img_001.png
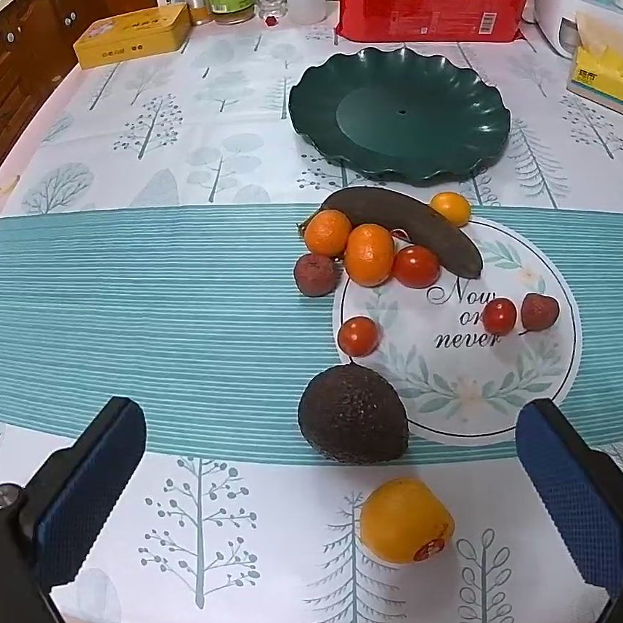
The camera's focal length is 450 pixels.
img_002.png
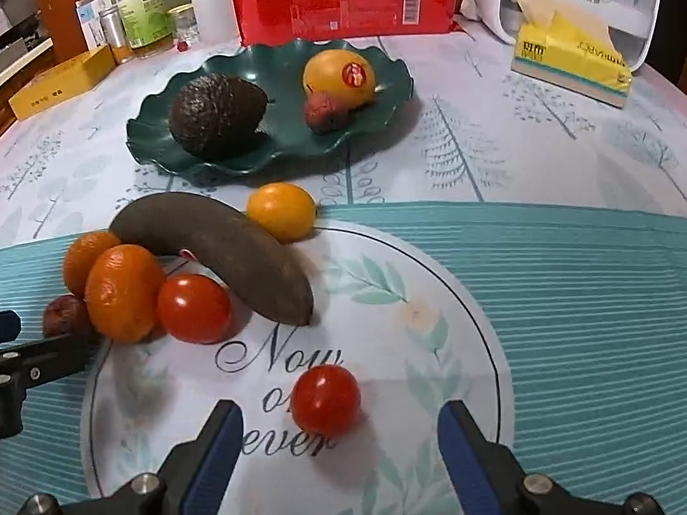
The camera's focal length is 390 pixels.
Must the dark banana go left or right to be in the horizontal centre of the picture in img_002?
right
